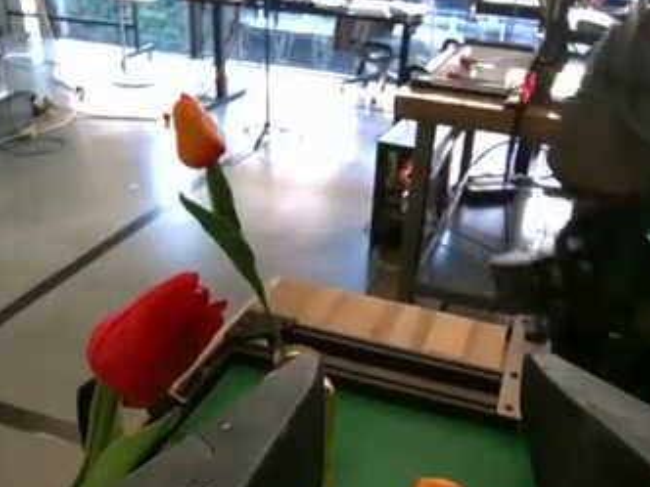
<question>What's the spatial distance between the point at (147,196) and the point at (470,55)? Report lengths in centimetres. Reply in plain English.</question>
<answer>Estimated: 172 cm.</answer>
<question>What's the spatial distance between the point at (141,106) and the point at (605,476)? Report lengths in centimetres. Reply in plain English.</question>
<answer>Estimated: 465 cm.</answer>
<question>What's the spatial distance between the point at (314,466) and the point at (155,233)? Report lengths in centimetres. Reply in plain English.</question>
<answer>Estimated: 285 cm.</answer>
<question>Is the point at (605,476) nearer the camera than the point at (470,55) is?</question>
<answer>yes</answer>
<question>In this picture, how far from the camera is the point at (147,196)? Report lengths in centimetres. Reply in plain English.</question>
<answer>321 cm.</answer>
